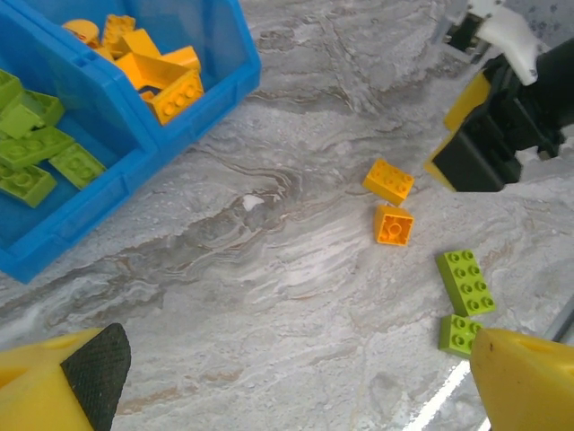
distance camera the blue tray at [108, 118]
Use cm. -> 31.3 cm
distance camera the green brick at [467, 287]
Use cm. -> 34.1 cm
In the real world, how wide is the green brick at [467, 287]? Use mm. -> 38 mm
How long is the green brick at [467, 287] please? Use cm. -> 6.3 cm
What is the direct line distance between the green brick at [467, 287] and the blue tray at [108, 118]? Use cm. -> 37.2 cm
